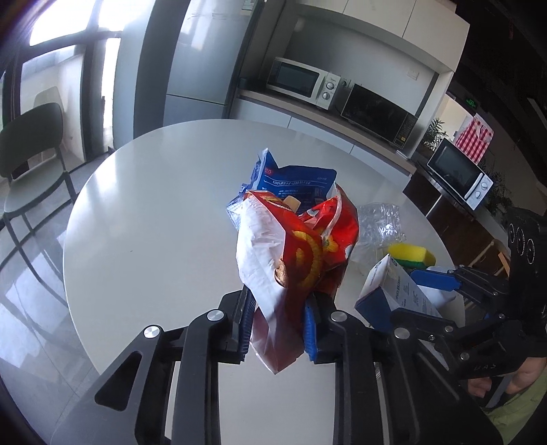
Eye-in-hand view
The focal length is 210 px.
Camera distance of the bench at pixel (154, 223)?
220 mm
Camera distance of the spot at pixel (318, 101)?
1121 mm
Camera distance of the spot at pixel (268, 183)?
241 mm
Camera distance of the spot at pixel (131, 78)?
942 mm
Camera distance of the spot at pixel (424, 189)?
1196 mm
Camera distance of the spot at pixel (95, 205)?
203 mm
